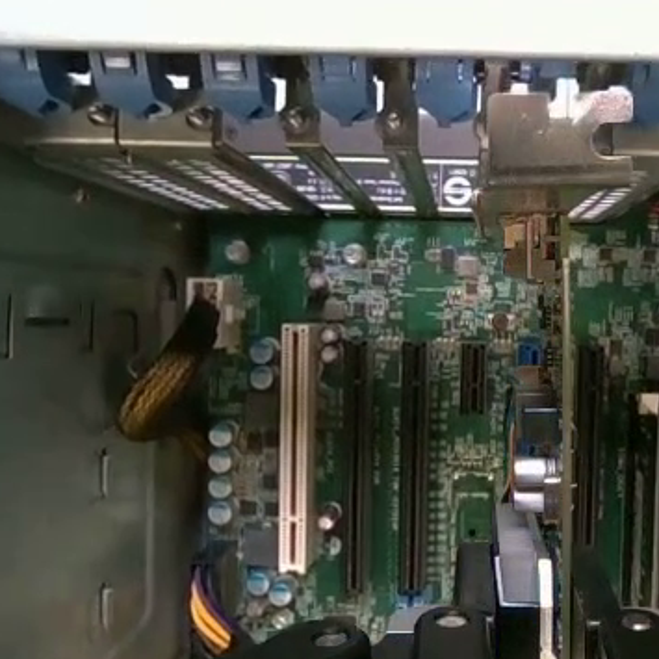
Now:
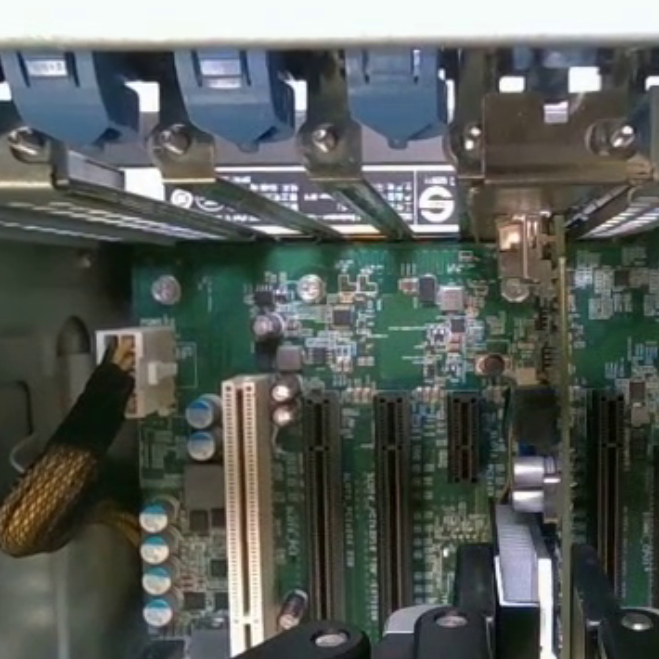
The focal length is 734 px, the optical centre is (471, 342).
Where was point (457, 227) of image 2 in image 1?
[473, 210]
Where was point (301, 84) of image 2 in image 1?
[380, 82]
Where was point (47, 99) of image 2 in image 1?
[226, 85]
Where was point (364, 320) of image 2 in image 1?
[396, 281]
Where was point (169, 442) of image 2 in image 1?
[233, 377]
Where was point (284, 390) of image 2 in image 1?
[331, 334]
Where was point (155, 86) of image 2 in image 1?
[283, 82]
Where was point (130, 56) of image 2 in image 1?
[275, 61]
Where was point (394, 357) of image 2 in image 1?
[419, 312]
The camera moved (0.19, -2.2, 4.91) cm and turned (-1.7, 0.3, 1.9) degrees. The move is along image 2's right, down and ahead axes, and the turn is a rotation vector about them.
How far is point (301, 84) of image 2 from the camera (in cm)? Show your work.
In image 1: (380, 82)
Lens distortion: small
Corrected for the turn = (380, 82) rotated by (1.7, -0.3, -1.9) degrees = (366, 60)
Shift in x = 366 − 301 = 65 px
Pixels from centre = 366 − 471 = -105 px
Depth = (focal length × move right − pixels from centre × move ahead) / shift = (734 × 0.19 − (-105) × 4.91) / 65 = (139.46 − (-515.55)) / 65 = 655.01 / 65 = 10.1 cm
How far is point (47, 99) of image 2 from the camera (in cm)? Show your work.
In image 1: (226, 85)
Lens distortion: small
Corrected for the turn = (226, 85) rotated by (1.7, -0.3, -1.9) degrees = (210, 68)
Shift in x = 210 − 47 = 163 px
Pixels from centre = 210 − 471 = -261 px
Depth = (focal length × move right − pixels from centre × move ahead) / shift = (734 × 0.19 − (-261) × 4.91) / 163 = (139.46 − (-1281.51)) / 163 = 1420.97 / 163 = 8.7 cm
